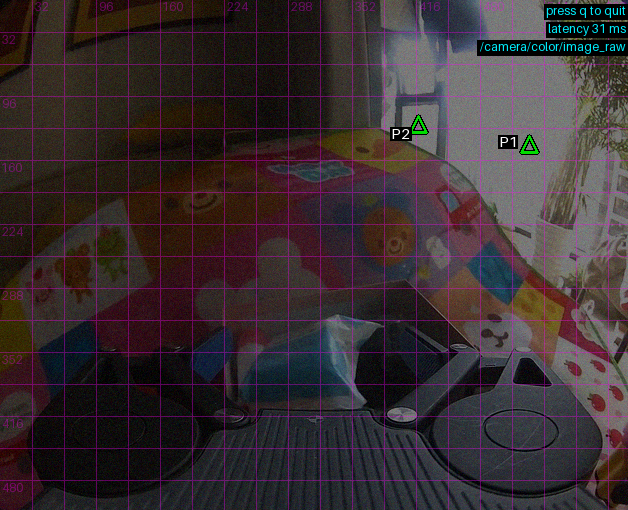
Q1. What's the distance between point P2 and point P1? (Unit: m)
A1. ~1.43 m

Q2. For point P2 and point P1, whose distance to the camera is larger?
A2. Point P2 is deeper.

